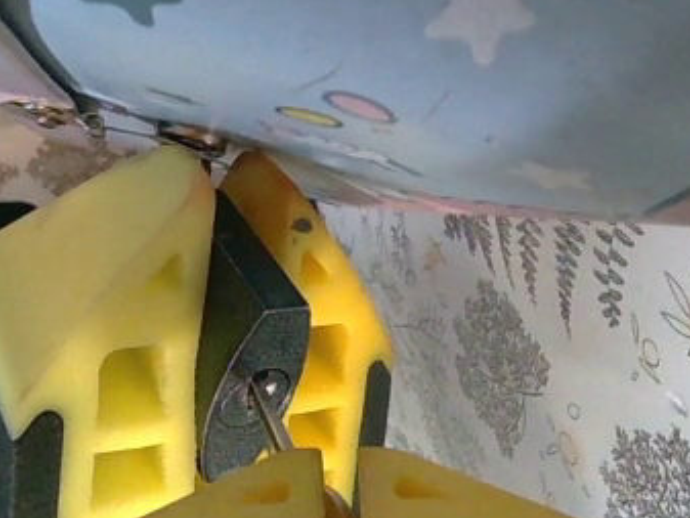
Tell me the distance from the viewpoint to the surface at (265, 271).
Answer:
roughly 0.108 m
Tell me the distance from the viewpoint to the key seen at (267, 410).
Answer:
roughly 0.112 m
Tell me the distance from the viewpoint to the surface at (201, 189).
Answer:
roughly 0.106 m
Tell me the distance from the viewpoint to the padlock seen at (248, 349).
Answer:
roughly 0.105 m
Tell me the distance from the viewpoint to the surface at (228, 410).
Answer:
roughly 0.110 m
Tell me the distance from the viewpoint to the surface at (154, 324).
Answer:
roughly 0.105 m
